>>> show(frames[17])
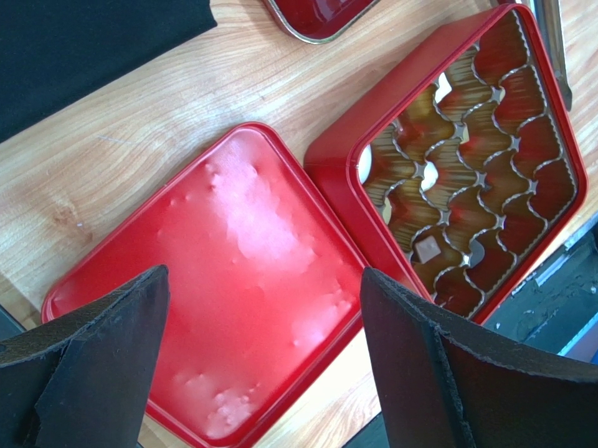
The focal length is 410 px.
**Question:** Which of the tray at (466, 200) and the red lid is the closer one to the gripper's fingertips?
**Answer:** red lid

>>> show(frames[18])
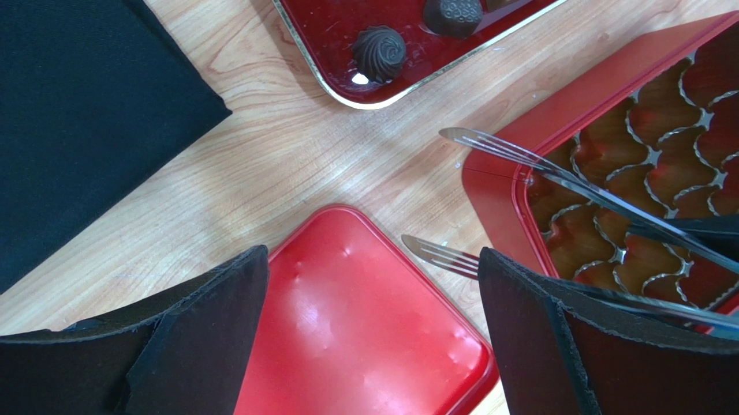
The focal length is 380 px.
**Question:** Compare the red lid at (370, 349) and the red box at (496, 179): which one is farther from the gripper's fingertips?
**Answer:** red lid

